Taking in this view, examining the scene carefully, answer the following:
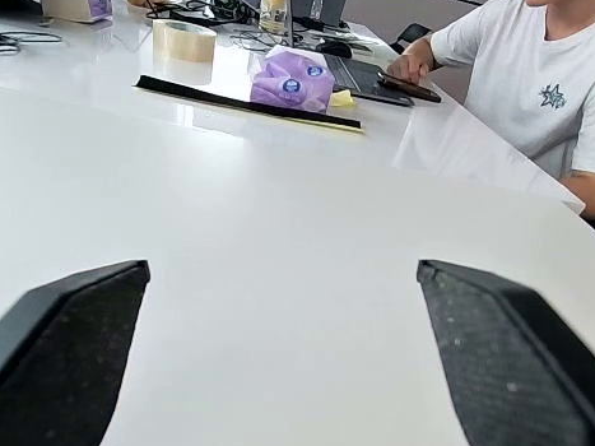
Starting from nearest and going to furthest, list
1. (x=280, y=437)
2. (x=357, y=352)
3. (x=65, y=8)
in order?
(x=280, y=437) → (x=357, y=352) → (x=65, y=8)

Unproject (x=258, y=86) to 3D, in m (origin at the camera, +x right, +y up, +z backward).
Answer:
(-0.055, 0.191, -0.557)

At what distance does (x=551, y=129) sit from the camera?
795 mm

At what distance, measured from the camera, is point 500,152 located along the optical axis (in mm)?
621

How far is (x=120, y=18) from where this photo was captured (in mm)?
852

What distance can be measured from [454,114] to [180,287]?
70.4cm

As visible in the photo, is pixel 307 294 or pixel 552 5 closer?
pixel 307 294

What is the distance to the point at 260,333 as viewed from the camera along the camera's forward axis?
0.223 metres

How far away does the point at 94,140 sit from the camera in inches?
14.87

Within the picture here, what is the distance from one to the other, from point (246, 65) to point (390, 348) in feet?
2.128

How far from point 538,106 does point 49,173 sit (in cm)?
87.3

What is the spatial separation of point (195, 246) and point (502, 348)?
0.238m

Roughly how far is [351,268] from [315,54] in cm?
38.7

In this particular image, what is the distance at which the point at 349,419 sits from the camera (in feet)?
0.618

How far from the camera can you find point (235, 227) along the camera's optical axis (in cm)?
30.7

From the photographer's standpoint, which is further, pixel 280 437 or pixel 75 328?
pixel 280 437

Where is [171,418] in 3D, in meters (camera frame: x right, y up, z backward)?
(-0.058, -0.089, -0.171)

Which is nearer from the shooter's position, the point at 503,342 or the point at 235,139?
the point at 503,342

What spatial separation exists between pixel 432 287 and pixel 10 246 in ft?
0.843

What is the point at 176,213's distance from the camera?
30.7 centimetres

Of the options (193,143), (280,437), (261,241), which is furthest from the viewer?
(193,143)

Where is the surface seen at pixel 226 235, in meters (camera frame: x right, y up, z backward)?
(-0.055, -0.010, -0.295)

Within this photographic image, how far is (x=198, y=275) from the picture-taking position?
0.253 meters
